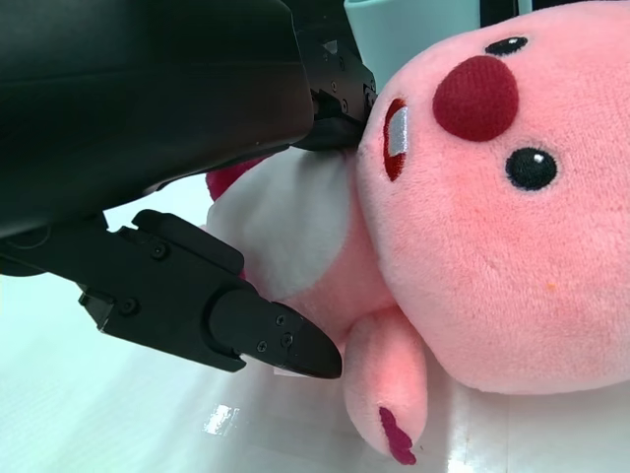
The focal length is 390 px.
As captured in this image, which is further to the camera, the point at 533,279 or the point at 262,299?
the point at 262,299

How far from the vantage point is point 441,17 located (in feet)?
0.75

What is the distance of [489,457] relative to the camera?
0.12 meters

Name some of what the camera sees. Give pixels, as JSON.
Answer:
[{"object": "doll", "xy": [492, 226]}]

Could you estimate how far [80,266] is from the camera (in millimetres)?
74

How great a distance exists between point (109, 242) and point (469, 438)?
12.5 centimetres

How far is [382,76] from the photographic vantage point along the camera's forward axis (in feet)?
0.86

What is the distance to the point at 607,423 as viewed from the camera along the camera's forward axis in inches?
4.76

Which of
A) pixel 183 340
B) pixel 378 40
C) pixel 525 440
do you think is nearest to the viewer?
pixel 183 340

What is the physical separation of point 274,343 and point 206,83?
0.224ft

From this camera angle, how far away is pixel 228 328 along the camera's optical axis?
0.10 meters

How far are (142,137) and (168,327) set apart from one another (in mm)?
45

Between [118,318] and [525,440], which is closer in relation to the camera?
[118,318]

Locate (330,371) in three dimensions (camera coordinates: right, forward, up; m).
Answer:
(0.003, 0.123, -0.043)

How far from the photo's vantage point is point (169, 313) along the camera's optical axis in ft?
0.28

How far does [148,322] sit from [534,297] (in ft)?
0.27

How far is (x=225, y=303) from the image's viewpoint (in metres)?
0.10

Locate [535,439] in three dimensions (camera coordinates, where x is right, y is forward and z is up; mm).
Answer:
(69, 124, -65)
